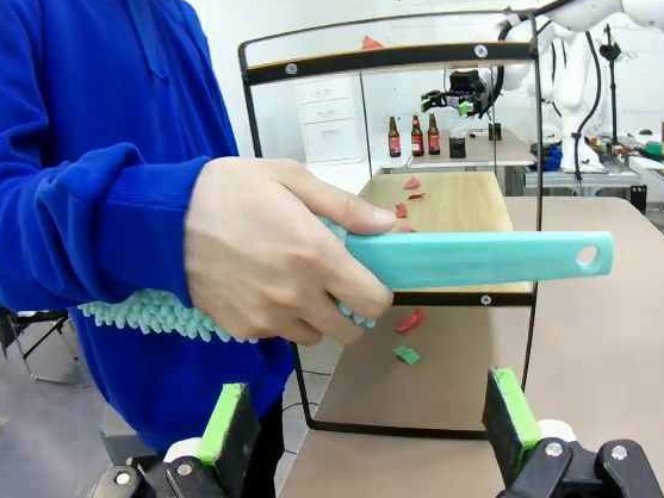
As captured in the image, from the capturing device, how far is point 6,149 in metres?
0.266

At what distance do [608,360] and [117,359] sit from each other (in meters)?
0.579

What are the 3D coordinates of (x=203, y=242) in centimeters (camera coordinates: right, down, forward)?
(-6.1, -0.3, 20.1)

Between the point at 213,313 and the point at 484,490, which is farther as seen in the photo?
the point at 484,490

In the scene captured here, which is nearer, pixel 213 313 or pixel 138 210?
pixel 138 210

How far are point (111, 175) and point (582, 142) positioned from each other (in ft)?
7.371

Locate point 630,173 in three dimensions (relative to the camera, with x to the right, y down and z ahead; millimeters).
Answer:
(1534, -399, 1840)

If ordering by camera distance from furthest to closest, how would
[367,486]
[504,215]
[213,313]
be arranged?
1. [504,215]
2. [367,486]
3. [213,313]

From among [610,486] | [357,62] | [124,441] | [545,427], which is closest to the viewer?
[610,486]

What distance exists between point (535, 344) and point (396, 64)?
0.387 meters

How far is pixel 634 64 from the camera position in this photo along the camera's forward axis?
2.891 m

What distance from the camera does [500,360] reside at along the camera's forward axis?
0.470m

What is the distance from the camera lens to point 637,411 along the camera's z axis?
347mm

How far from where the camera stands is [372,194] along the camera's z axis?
0.586m

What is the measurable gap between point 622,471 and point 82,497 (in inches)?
68.23

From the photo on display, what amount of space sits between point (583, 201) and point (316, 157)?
1492mm

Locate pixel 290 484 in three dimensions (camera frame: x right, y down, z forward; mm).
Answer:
(-39, 213, 352)

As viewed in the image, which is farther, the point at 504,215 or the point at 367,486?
the point at 504,215

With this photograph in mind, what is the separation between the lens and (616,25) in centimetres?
279.4

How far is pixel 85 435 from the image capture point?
151.3 cm

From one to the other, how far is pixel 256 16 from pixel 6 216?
10.121 ft

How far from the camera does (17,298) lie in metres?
0.233

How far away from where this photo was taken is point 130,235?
202 millimetres
